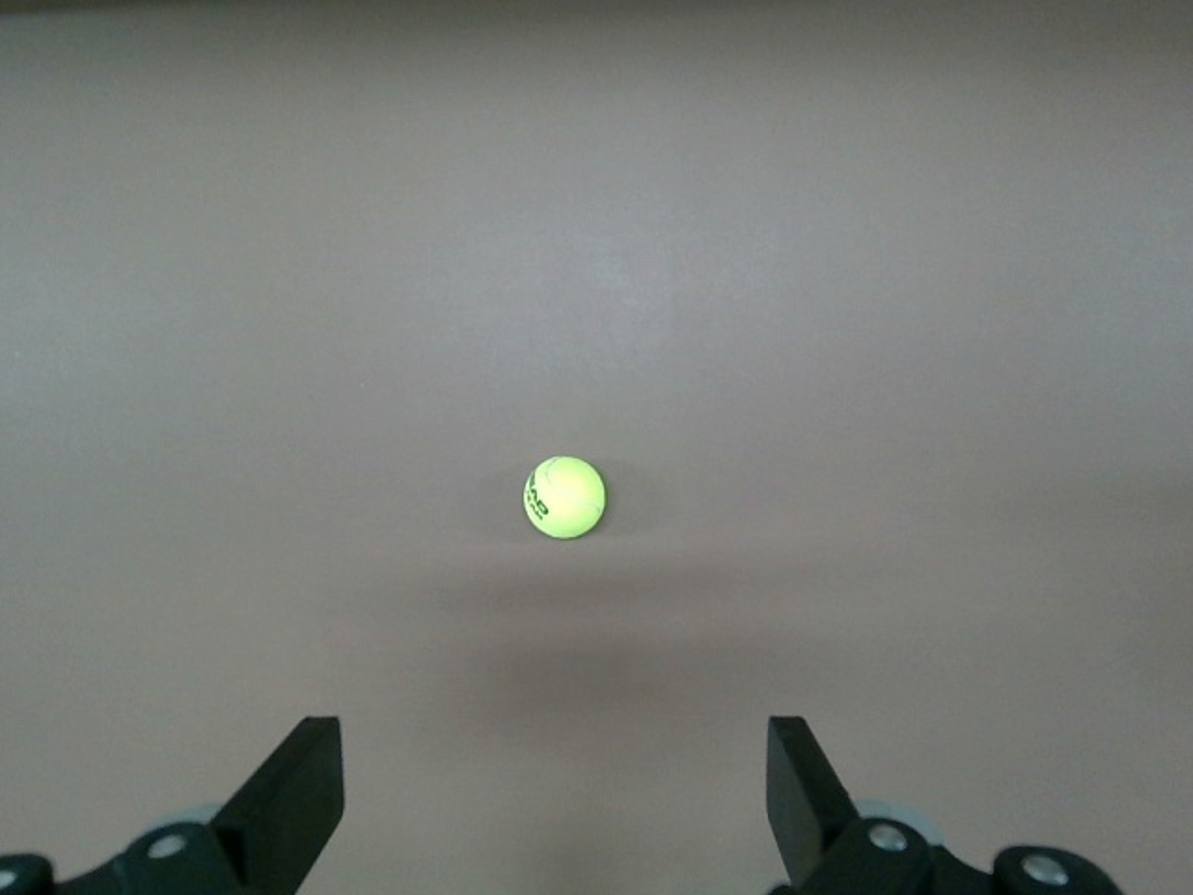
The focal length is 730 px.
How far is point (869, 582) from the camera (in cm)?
62.0
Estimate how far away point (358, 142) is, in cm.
60.8
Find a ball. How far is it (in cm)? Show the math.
Position in the image: (562, 498)
Edges: (522, 497), (606, 497)
Apparent size = 606 − 522 = 84 px
Actual size ≈ 6.7 cm
Depth = focal length × actual size ÷ apparent size = 730 × 6.7 ÷ 84 = 58.2 cm
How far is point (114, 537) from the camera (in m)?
0.641
